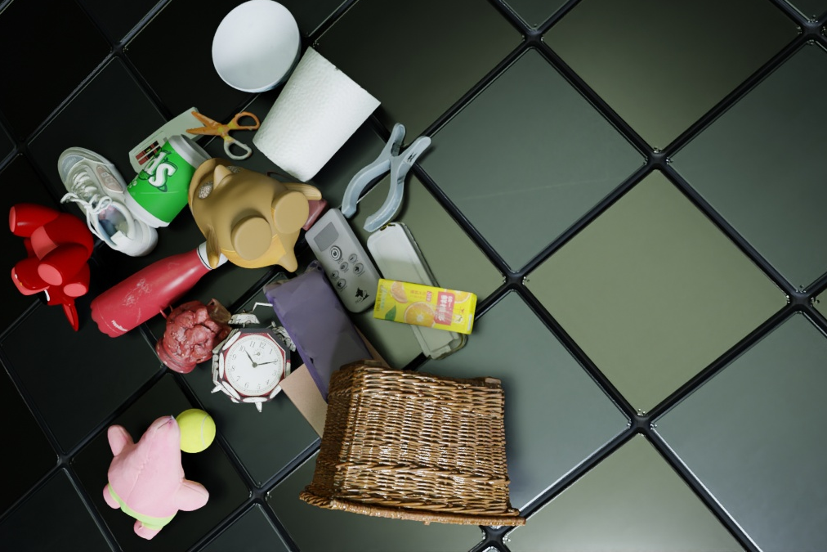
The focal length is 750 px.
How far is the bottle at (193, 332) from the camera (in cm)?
115.6
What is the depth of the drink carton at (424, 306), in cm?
103.9
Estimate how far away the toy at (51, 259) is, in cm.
120.5
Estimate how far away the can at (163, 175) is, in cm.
119.5
